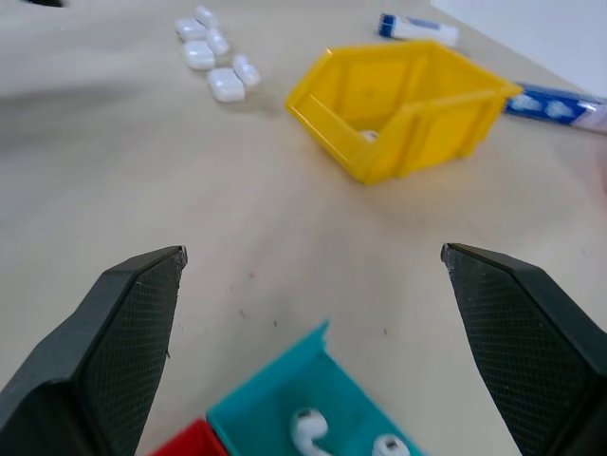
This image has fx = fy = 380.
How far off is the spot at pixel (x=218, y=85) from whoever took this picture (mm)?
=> 389
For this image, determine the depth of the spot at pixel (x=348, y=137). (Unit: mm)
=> 309
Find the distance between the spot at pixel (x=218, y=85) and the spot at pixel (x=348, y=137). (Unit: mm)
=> 165
